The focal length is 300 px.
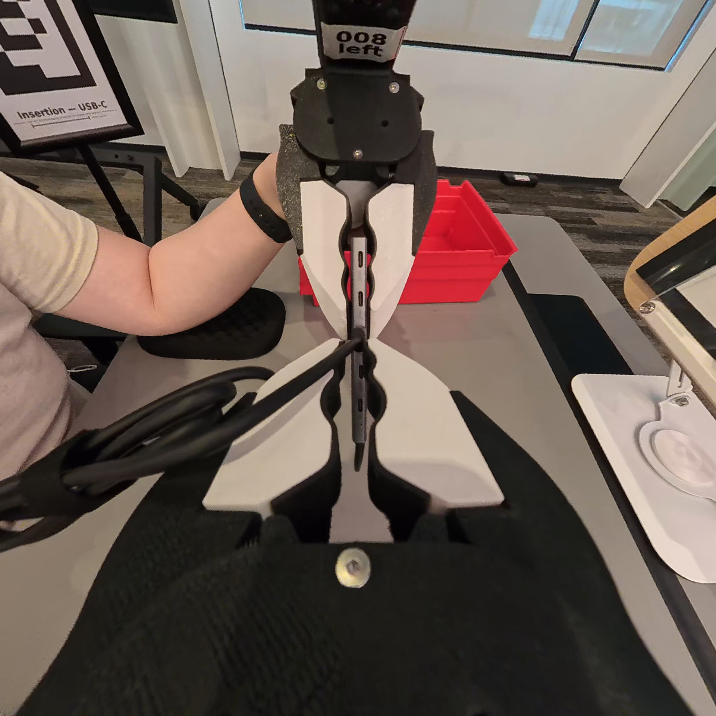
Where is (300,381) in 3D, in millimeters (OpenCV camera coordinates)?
(-18, 7, 95)

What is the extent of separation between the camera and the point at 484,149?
2498 mm

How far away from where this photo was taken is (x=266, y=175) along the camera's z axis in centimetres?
26.7

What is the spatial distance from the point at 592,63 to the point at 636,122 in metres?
0.643

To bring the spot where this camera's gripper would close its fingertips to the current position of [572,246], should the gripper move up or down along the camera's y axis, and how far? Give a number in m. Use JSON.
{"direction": "up", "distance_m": 0.222}

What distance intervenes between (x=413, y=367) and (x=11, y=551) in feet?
1.265

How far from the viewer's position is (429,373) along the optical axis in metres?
0.103

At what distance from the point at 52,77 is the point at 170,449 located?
36.18 inches

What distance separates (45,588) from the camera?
9.55 inches

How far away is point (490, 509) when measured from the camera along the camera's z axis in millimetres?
63

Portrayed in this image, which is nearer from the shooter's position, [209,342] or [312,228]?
[312,228]

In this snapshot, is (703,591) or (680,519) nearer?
(703,591)

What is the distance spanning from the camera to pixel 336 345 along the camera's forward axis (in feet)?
0.396

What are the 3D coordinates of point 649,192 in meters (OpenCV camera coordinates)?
(2.392, -1.356, 2.463)

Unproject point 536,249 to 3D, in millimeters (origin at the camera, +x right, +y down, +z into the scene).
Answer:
(356, -217, 600)

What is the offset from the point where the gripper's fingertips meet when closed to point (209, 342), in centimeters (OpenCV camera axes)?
(-18.7, -1.2, 23.5)

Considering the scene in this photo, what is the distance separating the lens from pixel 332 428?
0.271ft

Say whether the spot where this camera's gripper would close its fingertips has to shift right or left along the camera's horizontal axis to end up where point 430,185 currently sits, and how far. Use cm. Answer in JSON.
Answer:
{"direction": "right", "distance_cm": 4.3}

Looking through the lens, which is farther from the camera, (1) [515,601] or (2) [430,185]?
(2) [430,185]

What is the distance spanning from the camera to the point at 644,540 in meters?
0.293

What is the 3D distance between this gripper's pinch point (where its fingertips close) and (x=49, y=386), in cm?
35.1

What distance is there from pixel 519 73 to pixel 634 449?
2.910 metres

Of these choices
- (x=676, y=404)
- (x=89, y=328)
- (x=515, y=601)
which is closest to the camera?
(x=515, y=601)

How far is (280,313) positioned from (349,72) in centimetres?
29.5

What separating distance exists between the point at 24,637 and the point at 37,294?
27.9cm

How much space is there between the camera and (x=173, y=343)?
378 mm

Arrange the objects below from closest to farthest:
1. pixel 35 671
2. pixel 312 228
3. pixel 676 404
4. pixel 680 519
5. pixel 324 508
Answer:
pixel 324 508 < pixel 312 228 < pixel 35 671 < pixel 680 519 < pixel 676 404
